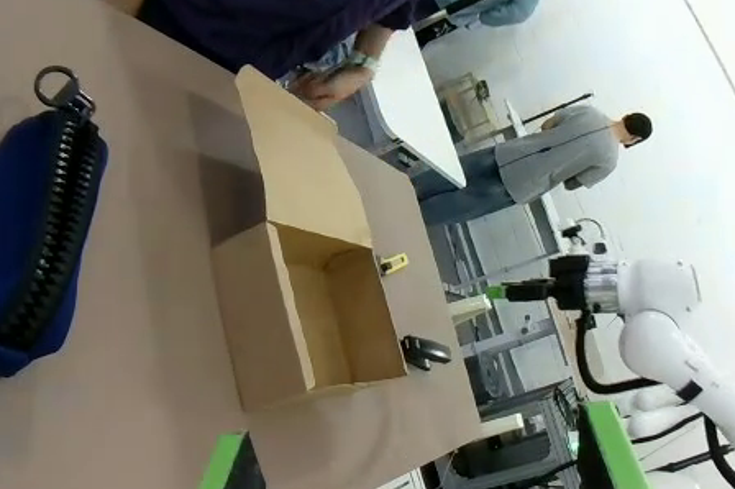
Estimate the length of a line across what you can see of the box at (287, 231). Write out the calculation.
True span ≈ 41.5 cm
Edge pixels: (251, 70), (325, 394)
Span in the image = √((325 − 251)² + (394 − 70)²) = 332 px
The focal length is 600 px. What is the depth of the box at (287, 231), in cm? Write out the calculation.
Distance = focal length × true span ÷ span in the image = 600 × 41.5 ÷ 332 = 75.0 cm
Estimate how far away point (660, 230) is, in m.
3.790
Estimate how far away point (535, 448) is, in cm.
262.8
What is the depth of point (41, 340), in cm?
34.9
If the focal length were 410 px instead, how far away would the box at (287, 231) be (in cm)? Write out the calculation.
Distance = focal length × true span ÷ span in the image = 410 × 41.5 ÷ 332 = 51.2 cm
